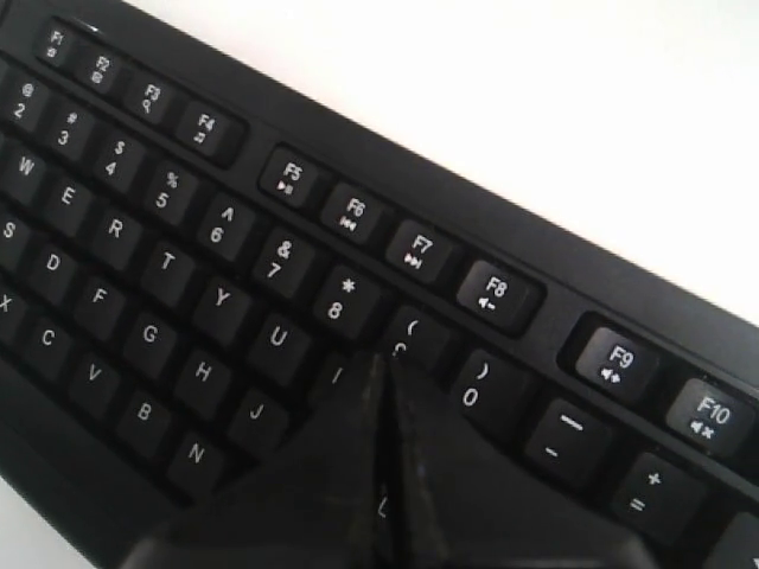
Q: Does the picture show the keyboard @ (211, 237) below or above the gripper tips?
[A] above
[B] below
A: [A] above
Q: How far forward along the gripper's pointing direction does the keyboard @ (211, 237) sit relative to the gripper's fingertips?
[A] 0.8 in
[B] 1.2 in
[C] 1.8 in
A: [C] 1.8 in
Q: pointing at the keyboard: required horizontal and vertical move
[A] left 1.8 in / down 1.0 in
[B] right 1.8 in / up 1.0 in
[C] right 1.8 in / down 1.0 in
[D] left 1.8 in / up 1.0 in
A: [D] left 1.8 in / up 1.0 in
